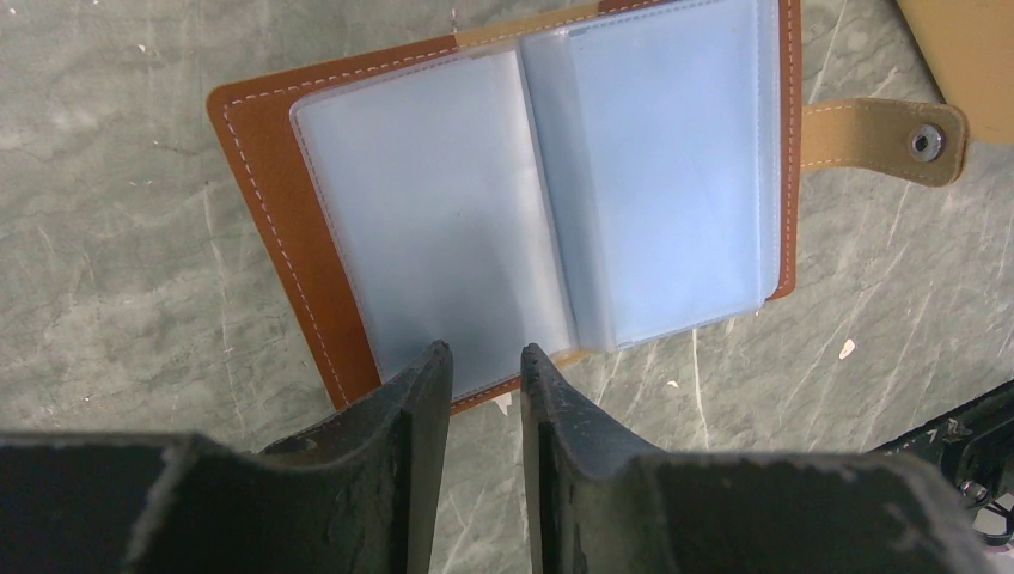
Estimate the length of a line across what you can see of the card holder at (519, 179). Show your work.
Real span ~ 15.0 cm
Edge pixels: (275, 262), (800, 145)
Span in the image = sqrt((800 - 275)**2 + (262 - 145)**2) = 538 px
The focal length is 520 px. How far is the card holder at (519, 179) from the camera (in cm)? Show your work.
Distance from the camera = focal length * real span / span in the image = 520 * 15.0 / 538 = 14.5 cm
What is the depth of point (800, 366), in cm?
23.0
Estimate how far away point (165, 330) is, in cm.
12.5
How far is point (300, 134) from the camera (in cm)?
11.5
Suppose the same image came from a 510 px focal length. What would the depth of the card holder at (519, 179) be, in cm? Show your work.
Distance from the camera = focal length * real span / span in the image = 510 * 15.0 / 538 = 14.2 cm
